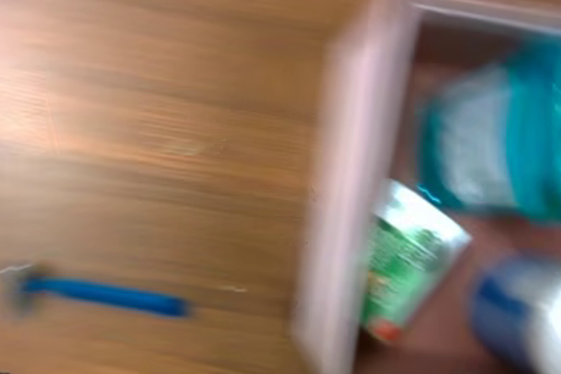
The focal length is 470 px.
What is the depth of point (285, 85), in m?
0.30
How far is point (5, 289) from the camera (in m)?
0.31
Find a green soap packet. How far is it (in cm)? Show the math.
Position in the image: (420, 239)
Edges: (363, 301), (433, 206)
Size in pixels = √((433 − 363)² + (301 − 206)²) = 118 px
Physical size ≈ 7.3 cm
Depth = focal length × physical size ÷ size in pixels = 470 × 7.3 ÷ 118 = 29.1 cm
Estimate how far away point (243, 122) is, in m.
0.30
